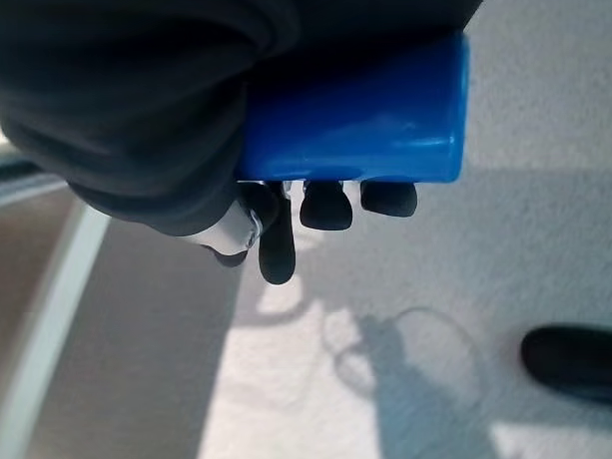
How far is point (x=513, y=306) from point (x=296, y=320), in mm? 270 mm.
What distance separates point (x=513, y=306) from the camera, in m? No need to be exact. 0.38 m.
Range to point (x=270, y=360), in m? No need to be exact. 0.44 m.
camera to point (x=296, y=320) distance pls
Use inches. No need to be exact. 18 in.
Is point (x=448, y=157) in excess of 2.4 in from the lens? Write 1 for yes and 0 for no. 1
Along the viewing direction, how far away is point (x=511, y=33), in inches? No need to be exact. 20 in.
